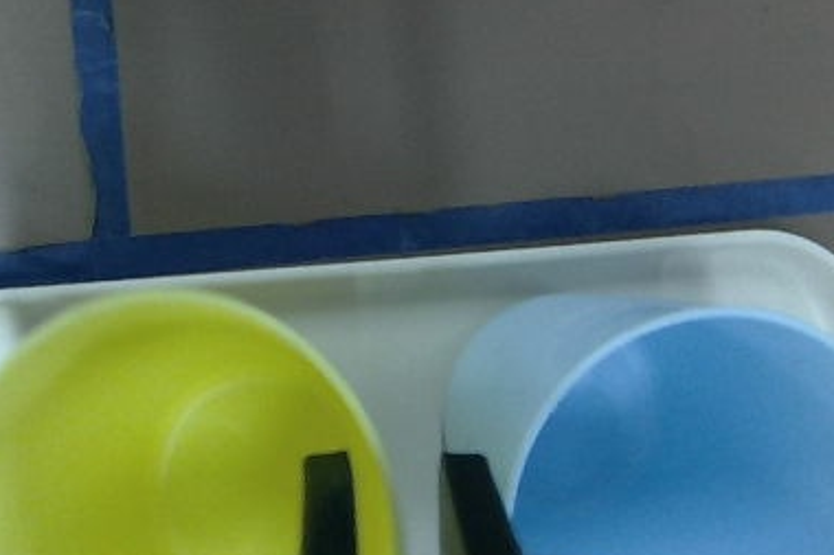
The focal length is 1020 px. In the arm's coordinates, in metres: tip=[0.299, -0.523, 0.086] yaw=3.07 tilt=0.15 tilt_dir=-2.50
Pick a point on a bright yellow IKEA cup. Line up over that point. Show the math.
Bright yellow IKEA cup: at (137, 503)
Spot straight below the gripper: (388, 502)
Error right in the picture ≈ -0.044 m
Error up in the picture ≈ -0.014 m
Picture right, in the arm's axes = (cos(yaw), sin(yaw)) = (cos(3.07), sin(3.07)) = (-0.997, 0.072)
Picture up, in the arm's axes = (-sin(yaw), cos(yaw)) = (-0.072, -0.997)
Move = error right * picture right + error up * picture up = -0.044 * (-0.997, 0.072) + (-0.014) * (-0.072, -0.997) = (0.045, 0.011) m
New position = tip + move = (0.299, -0.523) + (0.045, 0.011) = (0.344, -0.512) m
Distance to move = sqrt(0.045^2 + 0.011^2) = 0.046 m
Already lined up (within 0.02 m)? 0.046 >= 0.02, so no
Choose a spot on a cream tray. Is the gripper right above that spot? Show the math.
Cream tray: at (271, 295)
Spot straight below the gripper: (388, 502)
Error right in the picture ≈ -0.014 m
Error up in the picture ≈ 0.023 m
Picture right, in the arm's axes = (cos(yaw), sin(yaw)) = (cos(3.07), sin(3.07)) = (-0.997, 0.072)
Picture up, in the arm's axes = (-sin(yaw), cos(yaw)) = (-0.072, -0.997)
Move = error right * picture right + error up * picture up = -0.014 * (-0.997, 0.072) + 0.023 * (-0.072, -0.997) = (0.012, -0.024) m
New position = tip + move = (0.299, -0.523) + (0.012, -0.024) = (0.311, -0.547) m
Distance to move = sqrt(0.012^2 + (-0.024)^2) = 0.027 m
Lined up (within 0.02 m)? 0.027 >= 0.02, so no
